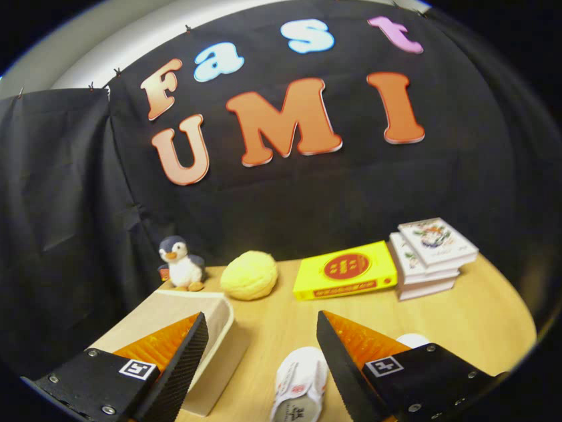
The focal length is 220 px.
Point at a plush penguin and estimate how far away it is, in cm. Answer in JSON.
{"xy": [187, 272], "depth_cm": 70.9}
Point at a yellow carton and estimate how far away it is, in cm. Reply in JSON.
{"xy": [356, 270], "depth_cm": 50.8}
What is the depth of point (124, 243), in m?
1.00
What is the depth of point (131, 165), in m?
0.97
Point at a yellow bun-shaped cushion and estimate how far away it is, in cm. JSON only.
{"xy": [249, 276], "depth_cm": 56.2}
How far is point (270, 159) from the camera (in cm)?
72.8
